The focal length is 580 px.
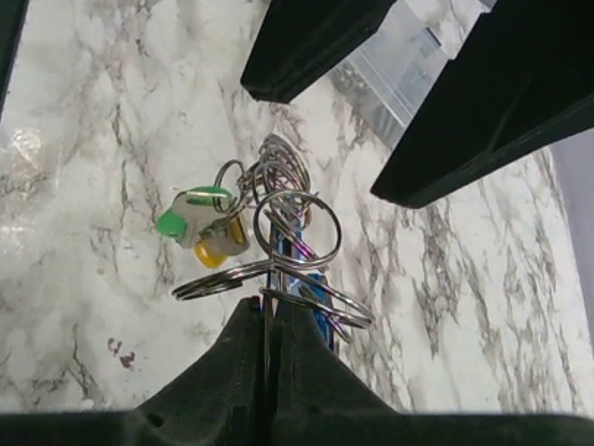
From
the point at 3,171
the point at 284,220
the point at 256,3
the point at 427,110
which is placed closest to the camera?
the point at 284,220

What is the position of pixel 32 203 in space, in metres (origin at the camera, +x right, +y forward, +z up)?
(-0.150, 0.326, 0.011)

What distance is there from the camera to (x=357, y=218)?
0.503 meters

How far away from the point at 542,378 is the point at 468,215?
0.636ft

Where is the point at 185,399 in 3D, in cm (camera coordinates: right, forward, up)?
(-1.6, 8.1, -2.5)

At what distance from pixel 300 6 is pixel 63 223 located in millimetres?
257

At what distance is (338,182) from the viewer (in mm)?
503

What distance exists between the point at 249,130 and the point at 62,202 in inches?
6.51

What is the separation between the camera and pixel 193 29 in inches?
17.78

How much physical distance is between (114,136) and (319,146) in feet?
0.619

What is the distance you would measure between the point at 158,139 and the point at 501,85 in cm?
29.0

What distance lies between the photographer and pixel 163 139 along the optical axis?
398 millimetres

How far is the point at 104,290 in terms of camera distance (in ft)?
1.100

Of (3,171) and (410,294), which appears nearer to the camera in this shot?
(3,171)

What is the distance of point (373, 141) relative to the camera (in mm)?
557

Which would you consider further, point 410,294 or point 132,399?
point 410,294

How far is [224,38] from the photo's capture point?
0.472m

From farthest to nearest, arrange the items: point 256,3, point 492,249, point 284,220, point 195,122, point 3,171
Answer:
point 492,249, point 256,3, point 195,122, point 3,171, point 284,220

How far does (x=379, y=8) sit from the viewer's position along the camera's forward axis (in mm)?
111

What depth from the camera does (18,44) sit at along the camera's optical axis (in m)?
0.354

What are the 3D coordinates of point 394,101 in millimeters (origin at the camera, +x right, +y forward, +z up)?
(90, 534, 112)

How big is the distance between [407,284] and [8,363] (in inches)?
13.29

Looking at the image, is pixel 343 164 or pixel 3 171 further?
pixel 343 164
